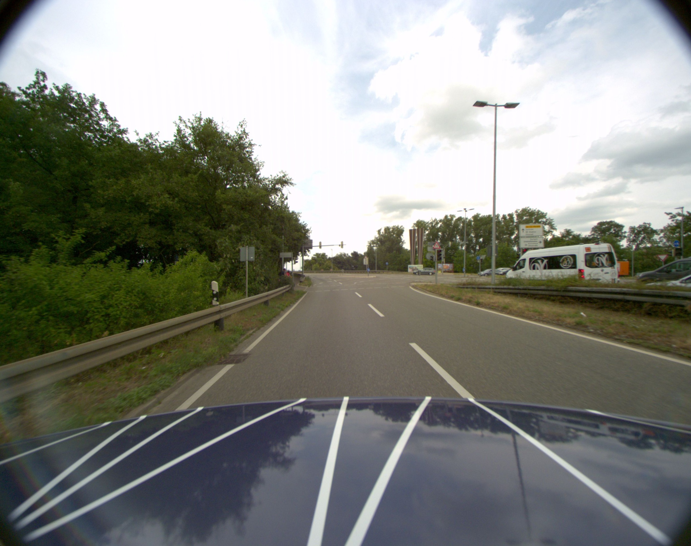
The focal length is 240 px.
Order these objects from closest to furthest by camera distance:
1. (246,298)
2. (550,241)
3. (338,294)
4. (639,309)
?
(639,309) → (246,298) → (338,294) → (550,241)

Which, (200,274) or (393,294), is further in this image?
(393,294)

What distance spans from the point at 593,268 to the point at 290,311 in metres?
14.9

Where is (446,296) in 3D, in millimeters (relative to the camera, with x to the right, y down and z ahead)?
(5312, 1077, 12877)

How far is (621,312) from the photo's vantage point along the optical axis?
680 cm

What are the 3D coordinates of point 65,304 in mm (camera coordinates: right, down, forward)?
(-5351, 541, 4610)

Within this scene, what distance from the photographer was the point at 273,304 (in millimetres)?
11811

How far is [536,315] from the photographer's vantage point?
7.13 m

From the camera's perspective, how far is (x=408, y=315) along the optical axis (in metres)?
8.70

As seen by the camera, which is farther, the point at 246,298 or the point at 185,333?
the point at 246,298

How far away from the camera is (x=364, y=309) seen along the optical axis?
34.7ft

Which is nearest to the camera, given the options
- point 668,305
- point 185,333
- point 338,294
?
point 185,333

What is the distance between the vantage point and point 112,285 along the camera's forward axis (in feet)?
17.9

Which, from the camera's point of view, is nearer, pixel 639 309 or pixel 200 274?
pixel 639 309

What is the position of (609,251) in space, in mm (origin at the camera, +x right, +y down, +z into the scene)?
(13149, -1234, 12155)

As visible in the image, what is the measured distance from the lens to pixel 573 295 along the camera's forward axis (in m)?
7.94

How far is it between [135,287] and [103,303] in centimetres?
66

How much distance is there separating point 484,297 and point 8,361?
15228 mm

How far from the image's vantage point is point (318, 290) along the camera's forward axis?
2069cm

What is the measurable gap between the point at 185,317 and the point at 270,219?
1019 cm

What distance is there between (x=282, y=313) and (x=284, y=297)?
3.89 meters

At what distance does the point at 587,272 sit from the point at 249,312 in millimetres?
15832

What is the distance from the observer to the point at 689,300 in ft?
17.3
